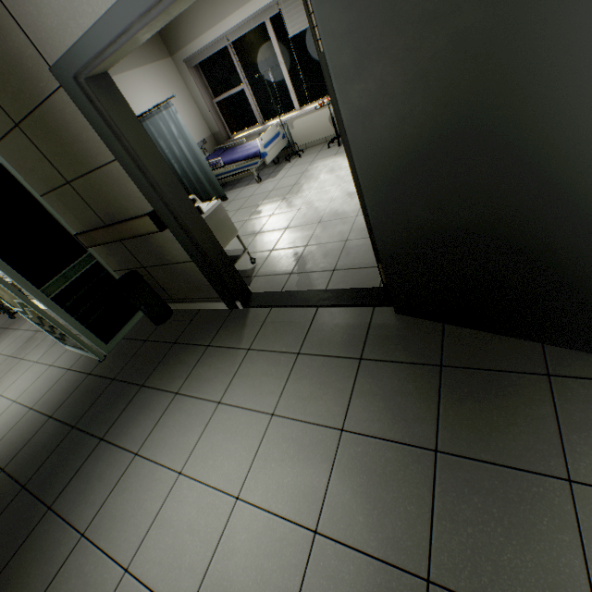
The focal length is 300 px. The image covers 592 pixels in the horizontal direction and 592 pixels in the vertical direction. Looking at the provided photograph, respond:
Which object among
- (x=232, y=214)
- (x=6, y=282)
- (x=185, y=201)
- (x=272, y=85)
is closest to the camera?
(x=185, y=201)

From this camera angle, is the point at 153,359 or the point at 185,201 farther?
the point at 153,359

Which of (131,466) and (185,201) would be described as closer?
(131,466)

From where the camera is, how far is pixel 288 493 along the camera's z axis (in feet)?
5.25

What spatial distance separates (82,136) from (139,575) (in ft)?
9.33

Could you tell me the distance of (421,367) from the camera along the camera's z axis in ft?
6.00

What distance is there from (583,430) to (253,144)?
6.49 metres

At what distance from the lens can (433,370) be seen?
1.79 m

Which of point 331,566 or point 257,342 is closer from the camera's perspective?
point 331,566

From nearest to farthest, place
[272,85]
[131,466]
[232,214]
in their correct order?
[131,466], [232,214], [272,85]

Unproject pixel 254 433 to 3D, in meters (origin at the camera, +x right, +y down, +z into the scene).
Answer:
(-0.27, 0.90, 1.95)

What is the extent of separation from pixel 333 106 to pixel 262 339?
1.80 metres

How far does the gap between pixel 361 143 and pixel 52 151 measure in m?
2.55

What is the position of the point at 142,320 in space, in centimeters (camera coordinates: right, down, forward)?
(-193, 31, 373)

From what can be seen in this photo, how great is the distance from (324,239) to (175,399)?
2.25m

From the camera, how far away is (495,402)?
60.2 inches

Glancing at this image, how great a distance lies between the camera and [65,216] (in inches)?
120

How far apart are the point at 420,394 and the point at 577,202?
1.15 metres

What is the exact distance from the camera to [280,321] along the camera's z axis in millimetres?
2672

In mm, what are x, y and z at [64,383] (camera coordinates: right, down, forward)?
(-2630, 992, 3359)

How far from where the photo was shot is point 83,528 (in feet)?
6.32

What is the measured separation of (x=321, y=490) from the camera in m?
1.55

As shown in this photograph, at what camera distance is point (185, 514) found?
1.73m
